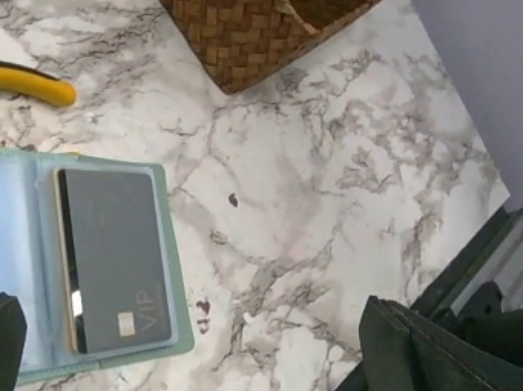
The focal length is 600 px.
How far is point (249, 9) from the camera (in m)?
0.369
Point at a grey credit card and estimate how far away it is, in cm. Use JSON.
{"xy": [109, 221], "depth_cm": 29.1}
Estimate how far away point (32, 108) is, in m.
0.307
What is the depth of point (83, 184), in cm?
28.4
